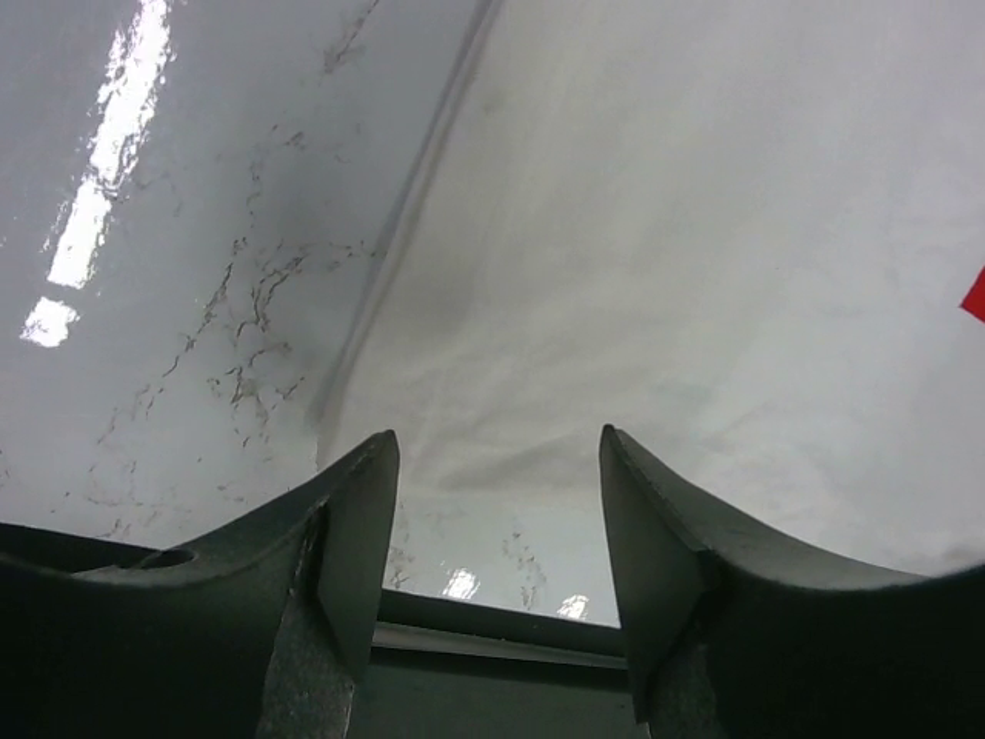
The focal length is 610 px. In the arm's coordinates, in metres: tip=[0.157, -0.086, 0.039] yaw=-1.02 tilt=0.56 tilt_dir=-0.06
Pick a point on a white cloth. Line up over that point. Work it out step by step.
White cloth: pixel (699, 231)
Going straight down, the gripper lands at: (454, 387)
Offset right in the picture ≈ 0.079 m
Offset up in the picture ≈ 0.041 m
Picture right, in the arm's axes = (cos(yaw), sin(yaw)) = (cos(-1.02), sin(-1.02)) = (0.523, -0.852)
Picture up, in the arm's axes = (-sin(yaw), cos(yaw)) = (0.852, 0.523)
Move = offset right * picture right + offset up * picture up = 0.079 * (0.523, -0.852) + 0.041 * (0.852, 0.523) = (0.076, -0.046) m
Target = tip + move = (0.157, -0.086) + (0.076, -0.046) = (0.233, -0.132) m
Distance to move = sqrt(0.076^2 + (-0.046)^2) = 0.089 m
Lined up before the move (within 0.02 m)? 0.089 >= 0.02, so no
